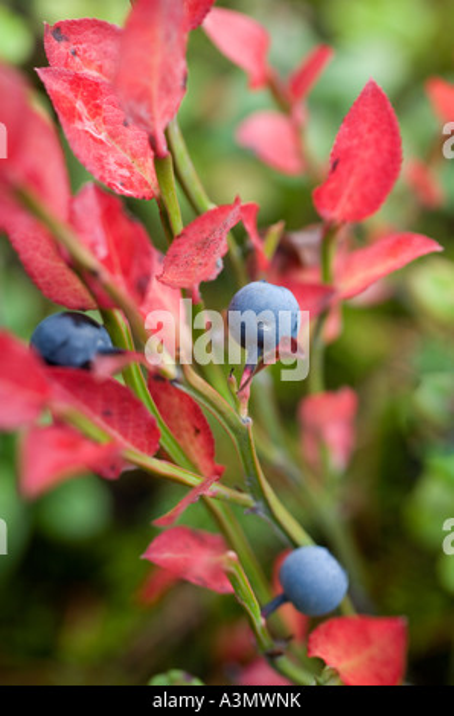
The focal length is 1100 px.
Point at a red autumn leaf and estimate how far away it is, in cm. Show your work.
Location: (361, 160)
Endpoints: (340, 223), (383, 92)
Apparent size = sqrt((383 - 340)^2 + (223 - 92)^2) = 138 px
Actual size ≈ 1.5 cm
Depth = focal length * actual size / apparent size = 1100 * 1.5 / 138 = 12.0 cm
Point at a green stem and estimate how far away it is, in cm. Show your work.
Location: (247, 457)
Endpoints: (189, 366), (300, 544)
Apparent size = sqrt((300 - 189)^2 + (544 - 366)^2) = 210 px
Actual size ≈ 2.1 cm
Depth = focal length * actual size / apparent size = 1100 * 2.1 / 210 = 11.0 cm
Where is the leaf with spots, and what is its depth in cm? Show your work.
Location: (188, 439)
Endpoints: (168, 381), (198, 498)
Apparent size = sqrt((198 - 168)^2 + (498 - 381)^2) = 121 px
Actual size ≈ 1.3 cm
Depth = focal length * actual size / apparent size = 1100 * 1.3 / 121 = 11.8 cm
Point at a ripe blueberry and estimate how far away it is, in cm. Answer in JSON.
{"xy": [70, 340], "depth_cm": 10.3}
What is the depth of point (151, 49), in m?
0.094
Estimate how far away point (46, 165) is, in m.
0.089
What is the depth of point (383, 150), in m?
0.120
